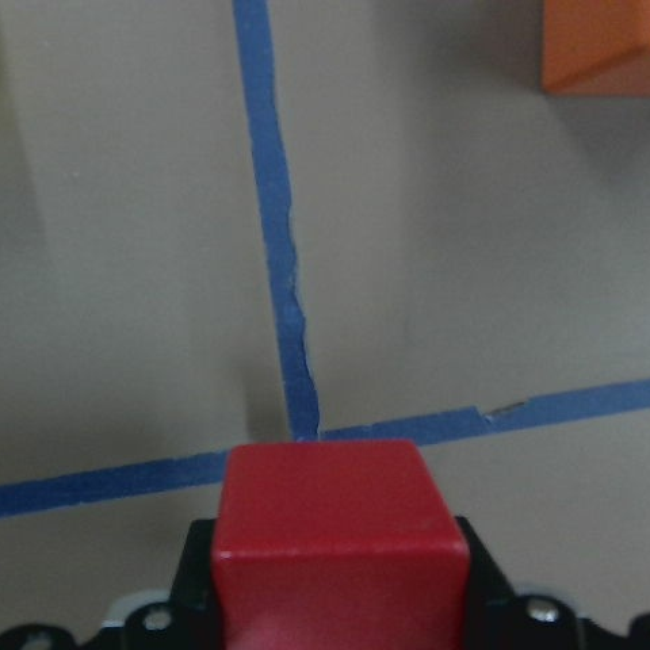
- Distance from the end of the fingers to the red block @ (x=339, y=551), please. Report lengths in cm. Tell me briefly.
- The distance from the fingertips to the red block @ (x=339, y=551) is 3.9 centimetres.
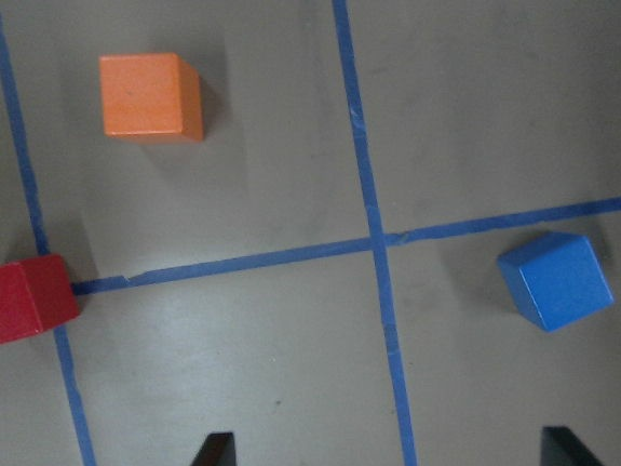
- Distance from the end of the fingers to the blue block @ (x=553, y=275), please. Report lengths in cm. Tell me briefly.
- The distance from the fingertips to the blue block @ (x=553, y=275) is 20.9 centimetres.
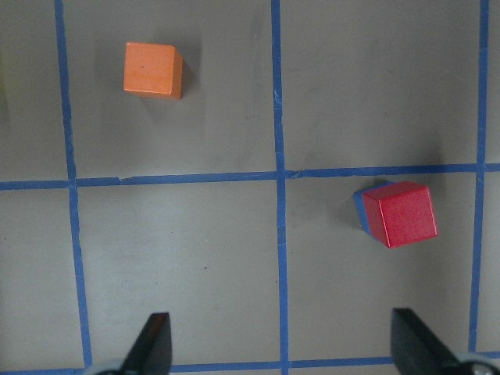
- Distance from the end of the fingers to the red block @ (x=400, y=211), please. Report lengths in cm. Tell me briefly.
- The distance from the fingertips to the red block @ (x=400, y=211) is 22.2 centimetres.
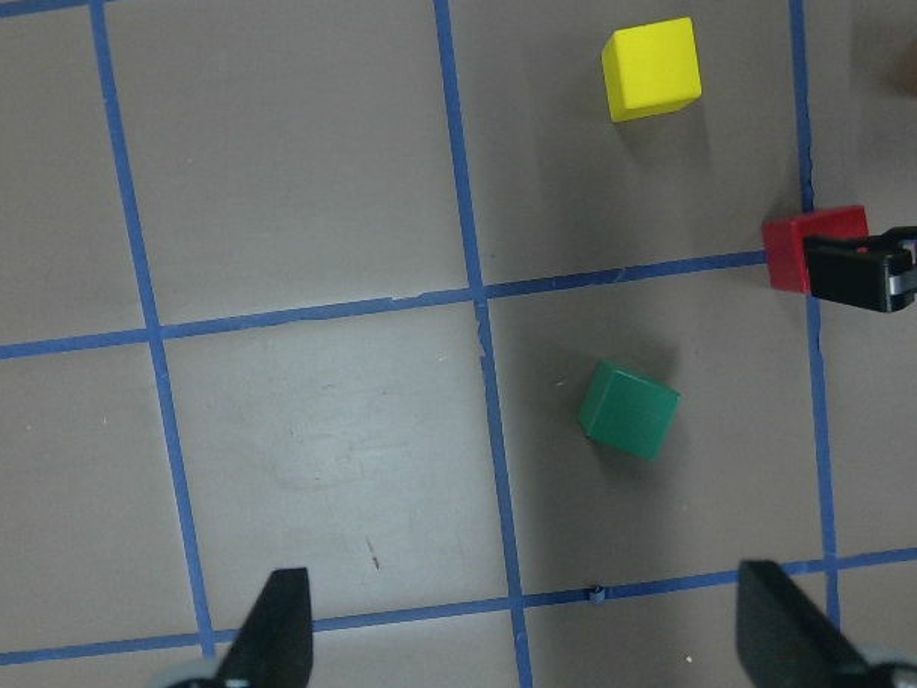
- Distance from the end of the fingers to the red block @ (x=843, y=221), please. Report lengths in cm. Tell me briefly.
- The distance from the fingertips to the red block @ (x=843, y=221) is 39.4 centimetres.
